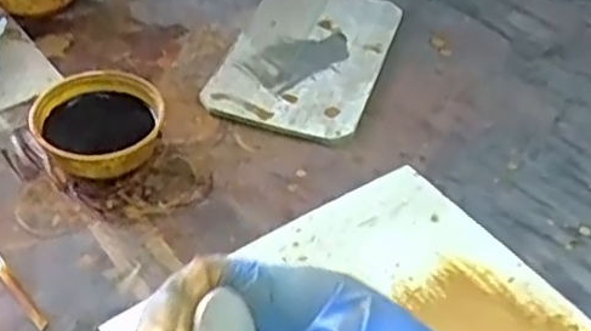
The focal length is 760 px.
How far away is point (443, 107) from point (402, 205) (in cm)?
14.4

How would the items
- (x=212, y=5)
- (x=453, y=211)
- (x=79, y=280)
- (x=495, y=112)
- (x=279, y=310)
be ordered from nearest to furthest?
(x=279, y=310) → (x=79, y=280) → (x=453, y=211) → (x=495, y=112) → (x=212, y=5)

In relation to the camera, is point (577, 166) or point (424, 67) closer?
point (577, 166)

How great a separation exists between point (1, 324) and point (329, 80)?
38.4 cm

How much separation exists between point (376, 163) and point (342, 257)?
12.8 cm

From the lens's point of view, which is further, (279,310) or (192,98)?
(192,98)

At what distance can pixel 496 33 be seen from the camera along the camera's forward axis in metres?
0.842

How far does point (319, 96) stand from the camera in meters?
0.753

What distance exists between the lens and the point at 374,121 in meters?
0.735

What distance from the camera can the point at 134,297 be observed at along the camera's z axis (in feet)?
1.927

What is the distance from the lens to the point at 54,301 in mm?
579

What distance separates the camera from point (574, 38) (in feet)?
2.766

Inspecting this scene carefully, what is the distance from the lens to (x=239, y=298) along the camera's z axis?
0.713 ft

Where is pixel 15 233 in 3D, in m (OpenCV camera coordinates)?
(-0.232, 0.056, 0.624)

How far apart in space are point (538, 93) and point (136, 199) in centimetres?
41.6

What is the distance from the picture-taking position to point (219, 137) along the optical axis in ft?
2.366

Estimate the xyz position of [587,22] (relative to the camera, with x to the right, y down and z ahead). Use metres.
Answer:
(0.325, -0.159, 0.849)

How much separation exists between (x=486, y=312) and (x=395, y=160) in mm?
183

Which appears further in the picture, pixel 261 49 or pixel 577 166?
pixel 261 49

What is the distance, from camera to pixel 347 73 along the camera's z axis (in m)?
0.780

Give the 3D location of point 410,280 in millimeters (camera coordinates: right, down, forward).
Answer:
(91, 91, 597)

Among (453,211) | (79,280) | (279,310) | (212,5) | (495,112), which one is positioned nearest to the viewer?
(279,310)

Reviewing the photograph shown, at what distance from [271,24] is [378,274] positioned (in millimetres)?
342
